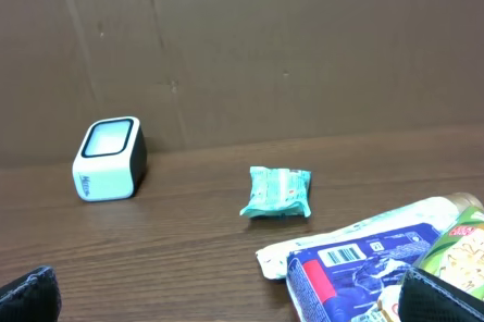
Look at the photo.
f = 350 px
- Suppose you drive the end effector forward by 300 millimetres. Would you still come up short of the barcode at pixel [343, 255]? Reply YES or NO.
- NO
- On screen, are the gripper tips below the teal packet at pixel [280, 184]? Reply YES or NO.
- YES.
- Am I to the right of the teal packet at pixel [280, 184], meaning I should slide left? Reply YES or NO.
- NO
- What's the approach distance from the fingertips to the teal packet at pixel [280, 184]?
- Close to 0.324 metres.
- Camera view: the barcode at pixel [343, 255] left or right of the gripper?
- Looks like right.
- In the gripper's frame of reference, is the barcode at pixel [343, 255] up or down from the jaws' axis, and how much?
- In the gripper frame, the vertical correction needed to align with the barcode at pixel [343, 255] is 0.111 metres down.
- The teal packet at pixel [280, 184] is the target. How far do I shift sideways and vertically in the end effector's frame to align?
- It's 0.065 metres to the right and 0.147 metres down.
